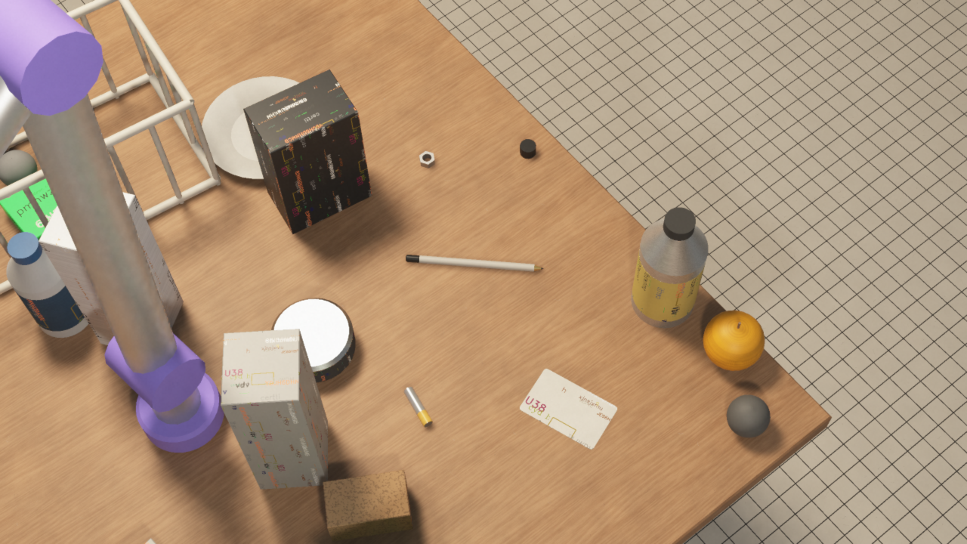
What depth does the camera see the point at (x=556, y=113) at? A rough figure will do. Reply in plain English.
Around 2.4 m.
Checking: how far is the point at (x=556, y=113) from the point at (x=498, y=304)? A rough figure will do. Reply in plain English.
Just about 1.0 m.
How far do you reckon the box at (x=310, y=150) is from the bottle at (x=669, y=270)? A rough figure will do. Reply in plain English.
Roughly 0.4 m in a straight line.
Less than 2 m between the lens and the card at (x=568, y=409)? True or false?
true
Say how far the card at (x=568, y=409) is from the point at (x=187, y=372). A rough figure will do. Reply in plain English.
0.4 m
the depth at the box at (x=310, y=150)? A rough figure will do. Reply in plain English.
Looks like 1.3 m.
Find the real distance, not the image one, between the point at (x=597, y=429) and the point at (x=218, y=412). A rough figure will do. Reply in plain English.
I'd say 0.4 m.
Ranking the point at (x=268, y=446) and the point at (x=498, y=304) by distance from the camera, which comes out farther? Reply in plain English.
The point at (x=498, y=304) is the farther one.
